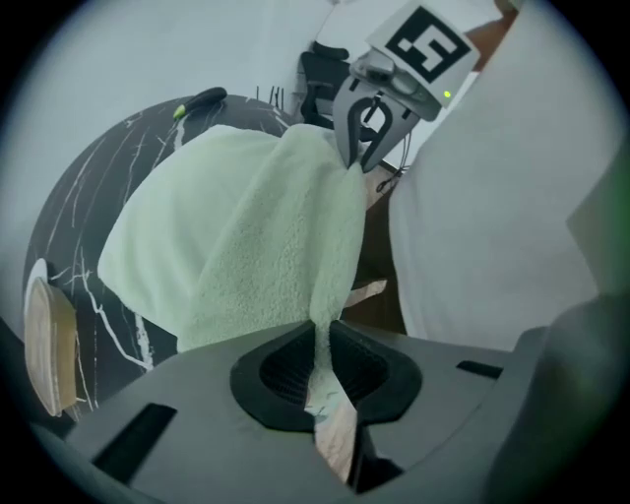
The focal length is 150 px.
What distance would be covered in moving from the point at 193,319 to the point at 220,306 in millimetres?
31

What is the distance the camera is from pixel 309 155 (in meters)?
0.166

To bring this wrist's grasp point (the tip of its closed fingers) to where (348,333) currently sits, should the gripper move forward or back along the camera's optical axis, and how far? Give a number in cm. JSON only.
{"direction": "back", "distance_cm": 2.5}

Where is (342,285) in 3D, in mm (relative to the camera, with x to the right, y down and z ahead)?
(20, 28, 115)

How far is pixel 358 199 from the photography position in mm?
145

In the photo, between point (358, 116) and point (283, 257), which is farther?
point (358, 116)

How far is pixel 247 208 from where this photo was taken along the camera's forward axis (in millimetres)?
131

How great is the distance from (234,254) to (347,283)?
0.325ft

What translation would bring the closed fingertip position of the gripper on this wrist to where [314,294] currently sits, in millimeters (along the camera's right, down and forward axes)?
(-10, -19, 4)

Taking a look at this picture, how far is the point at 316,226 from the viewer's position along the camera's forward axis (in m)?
0.136

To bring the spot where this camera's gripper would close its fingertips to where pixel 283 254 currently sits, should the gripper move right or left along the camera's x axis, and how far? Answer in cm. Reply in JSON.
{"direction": "left", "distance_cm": 3.7}

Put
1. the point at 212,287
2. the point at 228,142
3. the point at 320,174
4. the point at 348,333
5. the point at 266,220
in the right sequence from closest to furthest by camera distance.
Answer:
the point at 348,333 < the point at 212,287 < the point at 266,220 < the point at 320,174 < the point at 228,142

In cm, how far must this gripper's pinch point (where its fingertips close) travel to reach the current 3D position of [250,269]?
7.4

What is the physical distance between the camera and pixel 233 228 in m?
0.125

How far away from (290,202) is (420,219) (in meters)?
0.130

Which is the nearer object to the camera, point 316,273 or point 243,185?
point 316,273

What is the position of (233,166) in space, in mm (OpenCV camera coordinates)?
(-115, -115, 172)

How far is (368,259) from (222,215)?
0.843ft

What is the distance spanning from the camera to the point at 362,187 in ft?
0.506

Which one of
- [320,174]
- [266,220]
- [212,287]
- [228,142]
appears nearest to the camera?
[212,287]

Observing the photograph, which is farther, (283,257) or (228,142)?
(228,142)

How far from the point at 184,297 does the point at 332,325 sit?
13.0 centimetres

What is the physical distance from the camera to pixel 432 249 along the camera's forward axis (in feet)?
0.368

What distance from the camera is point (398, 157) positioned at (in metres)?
1.428

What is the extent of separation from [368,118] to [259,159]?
1.381m

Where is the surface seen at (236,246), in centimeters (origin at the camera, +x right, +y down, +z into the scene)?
(-7.1, -0.4, 12.1)

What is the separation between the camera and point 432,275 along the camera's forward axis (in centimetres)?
11.0
